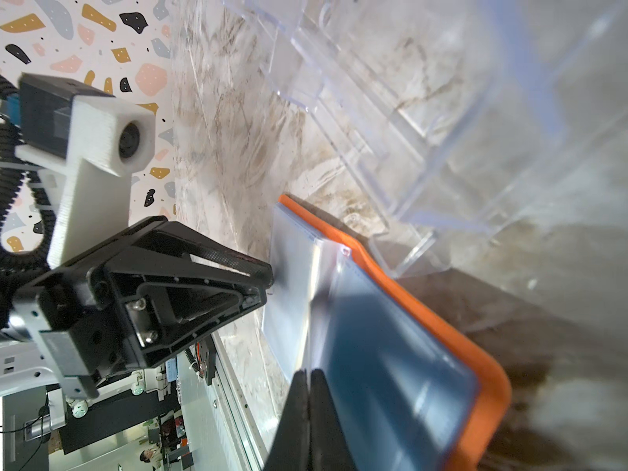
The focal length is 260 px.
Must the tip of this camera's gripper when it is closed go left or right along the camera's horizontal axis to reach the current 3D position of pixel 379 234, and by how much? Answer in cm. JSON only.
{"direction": "right", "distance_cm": 3.0}

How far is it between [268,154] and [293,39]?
67mm

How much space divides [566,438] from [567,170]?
6.2 centimetres

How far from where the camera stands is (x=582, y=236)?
0.201 feet

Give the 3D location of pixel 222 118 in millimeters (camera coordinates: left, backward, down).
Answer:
(93, -266, -111)

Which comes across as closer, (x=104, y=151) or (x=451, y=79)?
(x=451, y=79)

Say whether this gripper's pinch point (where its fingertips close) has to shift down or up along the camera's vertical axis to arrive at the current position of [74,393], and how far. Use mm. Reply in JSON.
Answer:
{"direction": "down", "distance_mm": 26}

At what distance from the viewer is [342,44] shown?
119mm

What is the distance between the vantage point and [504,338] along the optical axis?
76 mm

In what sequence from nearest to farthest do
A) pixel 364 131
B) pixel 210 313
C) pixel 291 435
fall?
pixel 291 435 < pixel 364 131 < pixel 210 313

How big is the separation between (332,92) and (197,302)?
5.56 inches

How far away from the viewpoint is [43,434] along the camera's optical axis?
2.191ft

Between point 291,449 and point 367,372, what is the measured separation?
1.84 inches

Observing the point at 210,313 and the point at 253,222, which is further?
the point at 253,222

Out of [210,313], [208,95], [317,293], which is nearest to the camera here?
[317,293]

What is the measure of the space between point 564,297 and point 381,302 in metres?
0.049

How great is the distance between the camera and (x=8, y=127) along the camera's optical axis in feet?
0.425

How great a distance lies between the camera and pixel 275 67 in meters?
0.170

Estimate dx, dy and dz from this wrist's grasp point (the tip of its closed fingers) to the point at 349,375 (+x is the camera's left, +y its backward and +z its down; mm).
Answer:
(-17, -16, 5)

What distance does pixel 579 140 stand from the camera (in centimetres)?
6.0

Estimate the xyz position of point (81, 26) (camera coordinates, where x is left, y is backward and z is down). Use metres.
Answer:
(0.422, -0.469, -0.356)

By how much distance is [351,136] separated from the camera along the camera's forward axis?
0.119 m

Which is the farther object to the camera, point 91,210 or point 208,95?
point 208,95

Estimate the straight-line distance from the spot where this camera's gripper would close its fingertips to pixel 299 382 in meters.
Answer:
0.011

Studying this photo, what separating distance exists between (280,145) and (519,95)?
0.430 ft

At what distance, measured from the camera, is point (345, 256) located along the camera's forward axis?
0.116 m

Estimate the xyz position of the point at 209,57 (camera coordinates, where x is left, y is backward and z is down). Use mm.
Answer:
(116, -288, -183)
